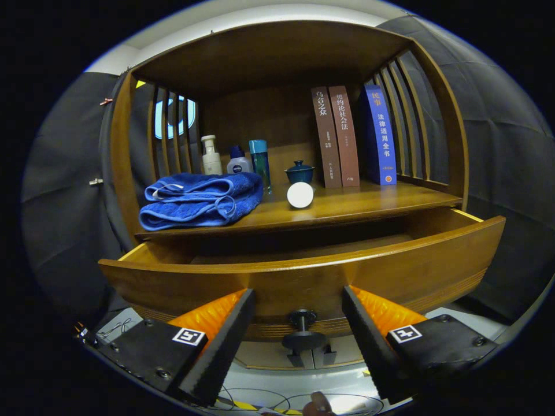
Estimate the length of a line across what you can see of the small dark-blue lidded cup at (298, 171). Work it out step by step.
True size ≈ 6.7 cm
Edge pixels: (285, 172), (313, 171)
Size in pixels = √((313 − 285)² + (172 − 171)²) = 28 px
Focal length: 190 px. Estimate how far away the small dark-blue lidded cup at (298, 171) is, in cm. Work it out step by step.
Distance = focal length × true size ÷ size in pixels = 190 × 6.7 ÷ 28 = 45.5 cm
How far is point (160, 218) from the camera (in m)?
0.230
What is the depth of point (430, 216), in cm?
27.6
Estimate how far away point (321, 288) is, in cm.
13.4
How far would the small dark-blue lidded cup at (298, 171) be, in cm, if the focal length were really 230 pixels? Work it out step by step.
Distance = focal length × true size ÷ size in pixels = 230 × 6.7 ÷ 28 = 55.0 cm
